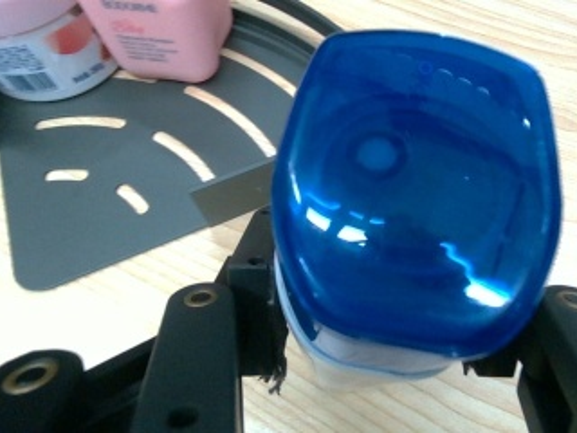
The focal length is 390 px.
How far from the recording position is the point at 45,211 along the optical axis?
9.20 inches

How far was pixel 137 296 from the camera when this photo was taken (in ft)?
0.689

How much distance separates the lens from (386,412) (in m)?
0.178

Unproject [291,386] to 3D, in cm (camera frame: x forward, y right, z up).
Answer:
(18.6, 0.2, -8.1)

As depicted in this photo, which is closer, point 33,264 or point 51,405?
point 51,405

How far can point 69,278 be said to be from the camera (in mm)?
216

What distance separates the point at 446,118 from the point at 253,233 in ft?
0.167

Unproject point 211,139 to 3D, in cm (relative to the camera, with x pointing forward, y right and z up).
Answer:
(24.9, -4.7, 4.8)

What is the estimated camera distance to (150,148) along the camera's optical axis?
248 mm

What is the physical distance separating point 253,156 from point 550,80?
0.693 feet

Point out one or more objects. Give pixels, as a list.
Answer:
- blue cap (415, 181)

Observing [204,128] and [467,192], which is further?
[204,128]

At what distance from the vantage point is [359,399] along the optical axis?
0.181m

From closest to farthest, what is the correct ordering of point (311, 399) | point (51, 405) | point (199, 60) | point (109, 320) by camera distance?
point (51, 405)
point (311, 399)
point (109, 320)
point (199, 60)

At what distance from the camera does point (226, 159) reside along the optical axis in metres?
0.242

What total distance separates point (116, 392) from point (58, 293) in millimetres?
173

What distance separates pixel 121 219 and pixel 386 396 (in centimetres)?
16.9

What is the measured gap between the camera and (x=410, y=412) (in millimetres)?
177
